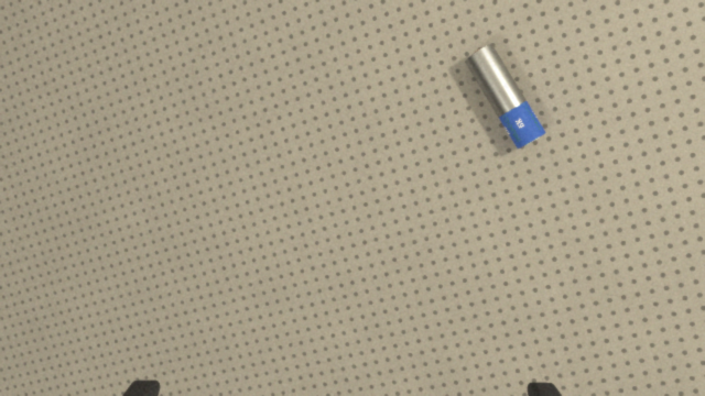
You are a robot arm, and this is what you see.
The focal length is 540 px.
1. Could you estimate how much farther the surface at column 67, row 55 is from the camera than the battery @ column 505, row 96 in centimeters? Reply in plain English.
From the camera, the surface at column 67, row 55 is more distant than the battery @ column 505, row 96 by 9.6 cm.
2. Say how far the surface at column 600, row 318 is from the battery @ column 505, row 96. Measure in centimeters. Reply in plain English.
The real-world distance between the surface at column 600, row 318 and the battery @ column 505, row 96 is approximately 16.8 cm.
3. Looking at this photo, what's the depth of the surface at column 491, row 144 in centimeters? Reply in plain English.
The distance from the camera to the surface at column 491, row 144 is 38.3 cm.
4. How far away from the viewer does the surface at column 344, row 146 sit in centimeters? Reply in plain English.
The camera is separated from the surface at column 344, row 146 by 40.7 cm.
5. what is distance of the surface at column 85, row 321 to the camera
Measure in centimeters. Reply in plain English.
The estimated depth of the surface at column 85, row 321 from the camera is 47.5 cm.
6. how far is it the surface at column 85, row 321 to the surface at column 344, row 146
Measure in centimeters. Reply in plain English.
Measured in 3D, the distance from the surface at column 85, row 321 to the surface at column 344, row 146 is 27.8 cm.
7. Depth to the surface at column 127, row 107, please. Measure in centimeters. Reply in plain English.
The distance from the camera to the surface at column 127, row 107 comes out to 44.6 cm.
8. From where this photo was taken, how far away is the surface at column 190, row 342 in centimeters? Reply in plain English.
From where the picture was taken, the surface at column 190, row 342 is about 45.3 cm away.
